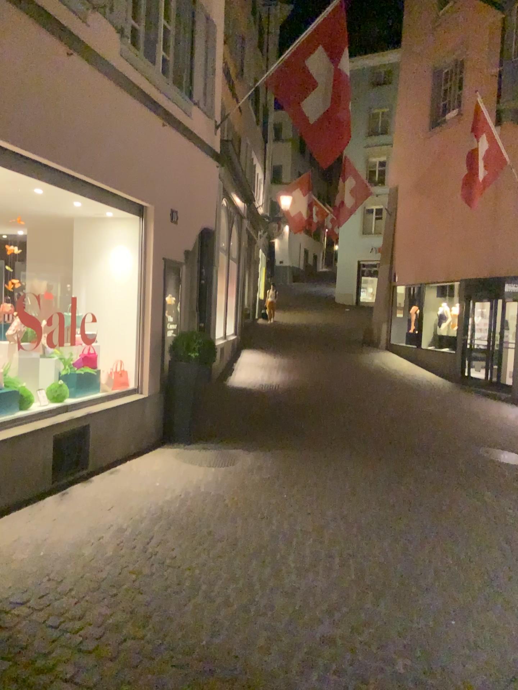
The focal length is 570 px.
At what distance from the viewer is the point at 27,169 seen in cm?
429

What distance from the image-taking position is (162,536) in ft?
13.5

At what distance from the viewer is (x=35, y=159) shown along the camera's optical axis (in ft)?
14.1

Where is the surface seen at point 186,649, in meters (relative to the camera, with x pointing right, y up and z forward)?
(-0.35, -1.51, 2.78)

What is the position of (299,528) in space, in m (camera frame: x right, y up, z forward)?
(0.33, -1.52, 4.57)

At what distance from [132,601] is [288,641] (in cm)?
88

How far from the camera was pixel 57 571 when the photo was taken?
3.38 metres

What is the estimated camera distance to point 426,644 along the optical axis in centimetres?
322

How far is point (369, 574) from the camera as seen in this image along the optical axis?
3.97 meters

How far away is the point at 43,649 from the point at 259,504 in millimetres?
2584

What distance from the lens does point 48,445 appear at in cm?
468

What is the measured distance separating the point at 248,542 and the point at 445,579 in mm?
1440

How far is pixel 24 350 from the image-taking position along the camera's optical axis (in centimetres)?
471

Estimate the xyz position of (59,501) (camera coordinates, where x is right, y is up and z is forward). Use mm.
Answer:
(-1541, -1273, 4457)

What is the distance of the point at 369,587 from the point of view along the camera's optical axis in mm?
3773
